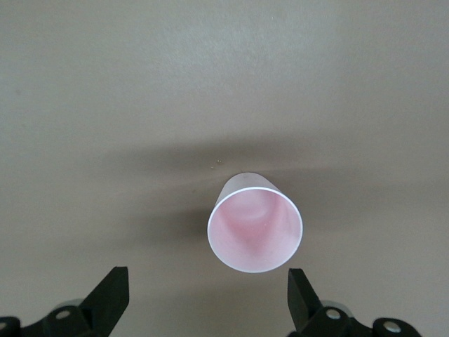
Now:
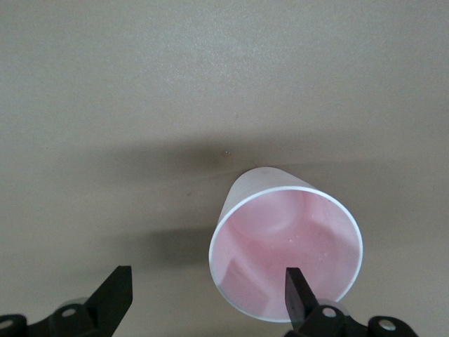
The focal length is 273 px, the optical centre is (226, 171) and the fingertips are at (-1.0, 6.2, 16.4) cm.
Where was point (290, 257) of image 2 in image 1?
[263, 235]
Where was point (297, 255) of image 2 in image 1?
[268, 234]
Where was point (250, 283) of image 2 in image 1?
[235, 250]
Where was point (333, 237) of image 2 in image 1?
[290, 223]
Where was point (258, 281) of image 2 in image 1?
[241, 249]
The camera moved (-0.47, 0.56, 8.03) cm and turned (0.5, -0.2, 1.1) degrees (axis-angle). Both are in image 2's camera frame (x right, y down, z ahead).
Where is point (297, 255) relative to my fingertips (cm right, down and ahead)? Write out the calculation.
In image 1: (268, 234)
Lens distortion: small
With the camera's turn undone = (268, 234) rotated by (-0.5, 0.2, -1.1) degrees = (270, 236)
Disparity in x = 270 - 297 = -27 px
Pixels from centre = 270 - 226 = 44 px
Depth = (focal length * move right - pixels from centre * move ahead) / disparity = (273 * (-0.47) - 44 * 8.03) / (-27) = (-128.31 - 353.32) / (-27) = -481.63 / (-27) = 17.8 cm
Right of the camera = (x - centre x) * depth / focal length = (297 - 226) * 17.8 / 273 = 4.6 cm
Down from the camera = (y - centre y) * depth / focal length = (255 - 171) * 17.8 / 273 = 5.5 cm
Offset = (right, down, depth) - fingertips = (4.6, 5.5, 17.8) - (-1.0, 6.2, 16.4) = (5.6, -0.7, 1.4) cm
Between the fingers? no
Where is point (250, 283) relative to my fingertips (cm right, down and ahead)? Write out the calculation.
In image 1: (235, 250)
Lens distortion: small
With the camera's turn undone = (235, 250) rotated by (-0.5, 0.2, -1.1) degrees = (238, 252)
Disparity in y = 252 - 283 = -31 px
Pixels from centre = 252 - 171 = 81 px
Depth = (focal length * move down - pixels from centre * move ahead) / disparity = (273 * 0.56 - 81 * 8.03) / (-31) = (152.88 - 650.43) / (-31) = -497.55 / (-31) = 16.1 cm
Right of the camera = (x - centre x) * depth / focal length = (250 - 226) * 16.1 / 273 = 1.4 cm
Down from the camera = (y - centre y) * depth / focal length = (283 - 171) * 16.1 / 273 = 6.6 cm
Offset = (right, down, depth) - fingertips = (1.4, 6.6, 16.1) - (-1.0, 6.2, 16.4) = (2.4, 0.4, -0.3) cm
Between the fingers? maybe
